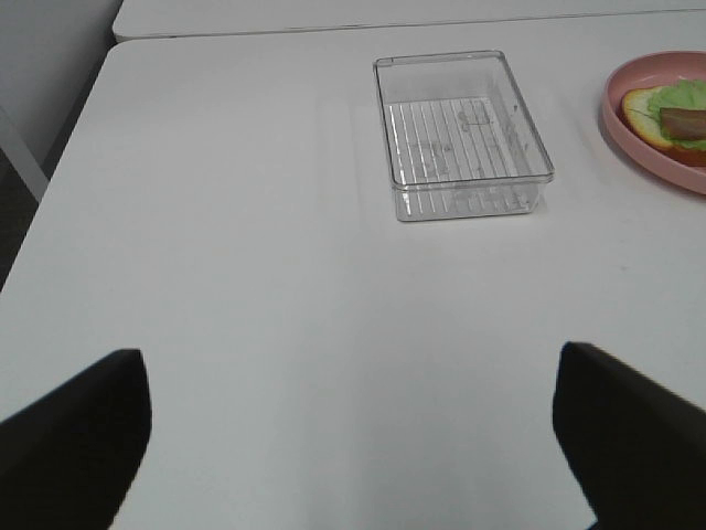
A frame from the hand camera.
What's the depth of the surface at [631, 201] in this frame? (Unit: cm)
~48.8 cm

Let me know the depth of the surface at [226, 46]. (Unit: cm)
~67.8 cm

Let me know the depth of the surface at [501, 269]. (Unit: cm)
~44.3 cm

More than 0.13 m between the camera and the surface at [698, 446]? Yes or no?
no

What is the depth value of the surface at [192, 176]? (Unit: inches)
~20.8 in

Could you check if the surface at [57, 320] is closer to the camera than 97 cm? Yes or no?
yes

